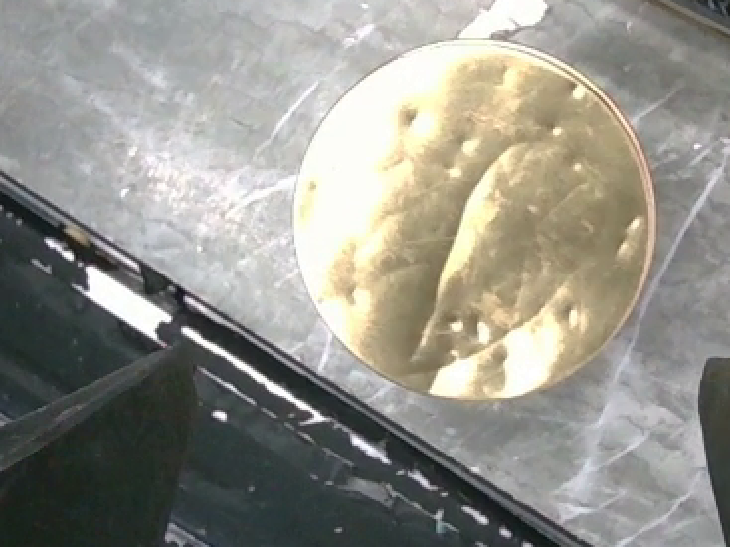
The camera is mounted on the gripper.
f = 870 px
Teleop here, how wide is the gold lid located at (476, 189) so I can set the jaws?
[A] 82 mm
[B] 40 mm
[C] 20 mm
[A]
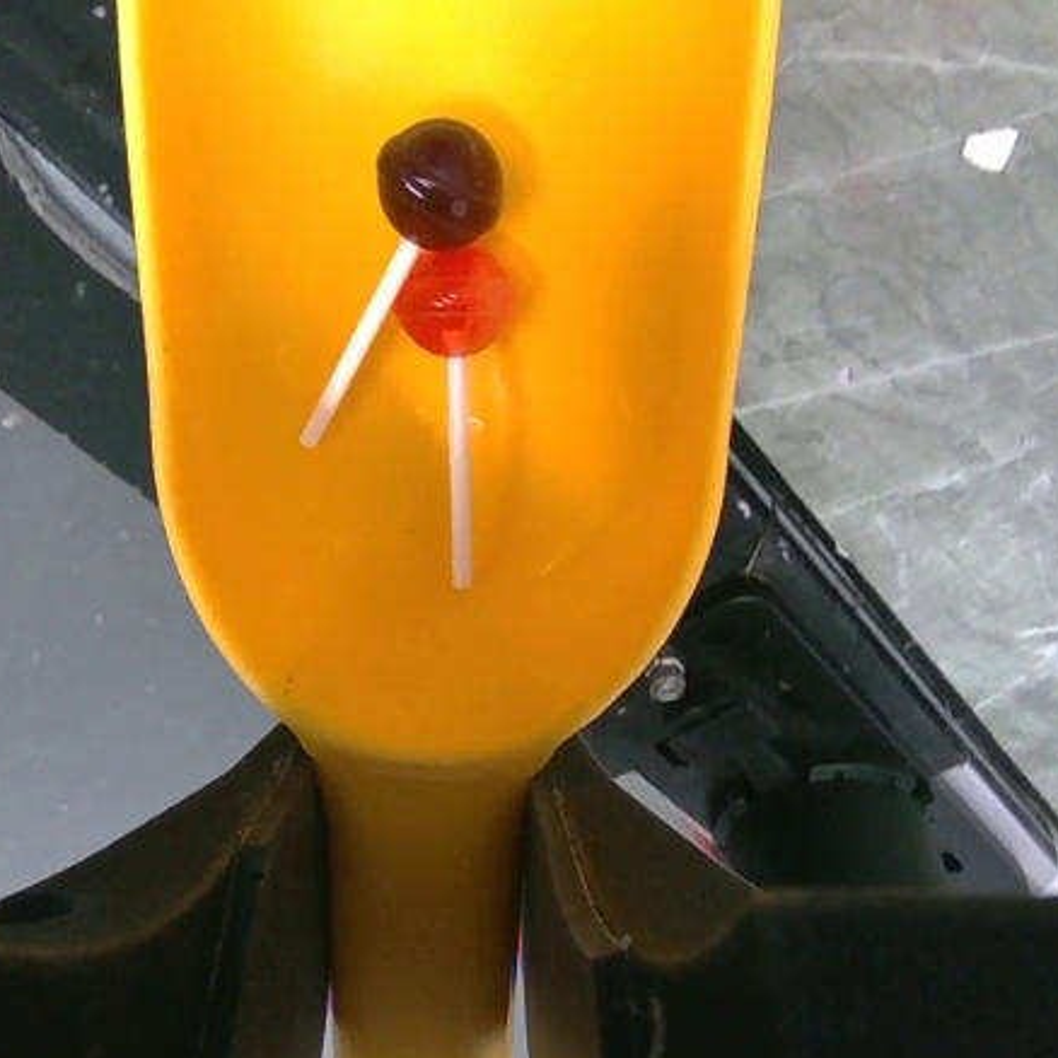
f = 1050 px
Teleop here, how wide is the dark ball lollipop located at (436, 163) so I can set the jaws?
12 mm.
